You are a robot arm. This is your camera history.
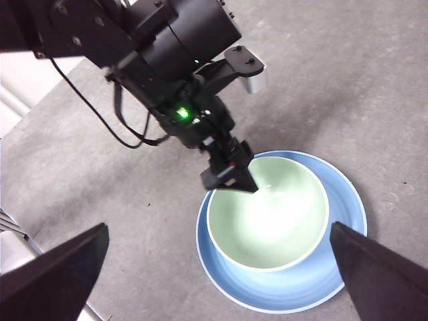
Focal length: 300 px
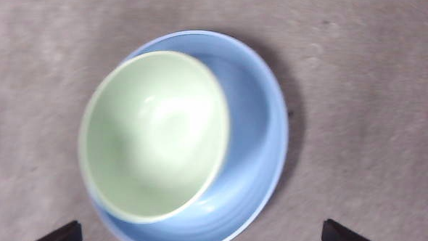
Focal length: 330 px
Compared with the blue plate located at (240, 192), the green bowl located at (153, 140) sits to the left in the photo.
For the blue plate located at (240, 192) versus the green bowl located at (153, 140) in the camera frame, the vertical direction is down.
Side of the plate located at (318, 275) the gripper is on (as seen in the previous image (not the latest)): left
